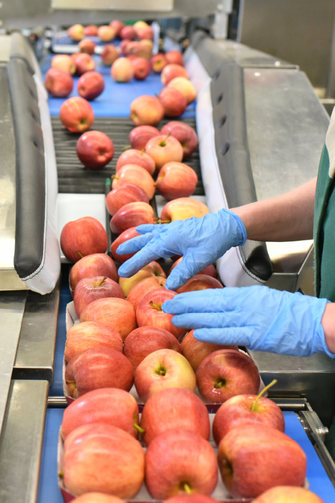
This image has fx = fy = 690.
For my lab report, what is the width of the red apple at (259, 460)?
approx. 7.2 centimetres

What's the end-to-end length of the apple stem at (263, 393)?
approx. 3.4 centimetres

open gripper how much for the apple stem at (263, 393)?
approx. 0.3 centimetres

